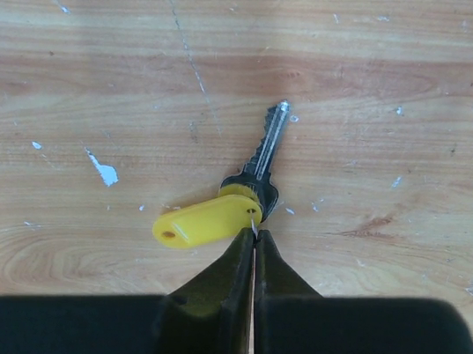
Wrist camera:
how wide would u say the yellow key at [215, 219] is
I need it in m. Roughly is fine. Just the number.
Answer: 0.02
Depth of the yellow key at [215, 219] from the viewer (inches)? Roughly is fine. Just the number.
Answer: 6
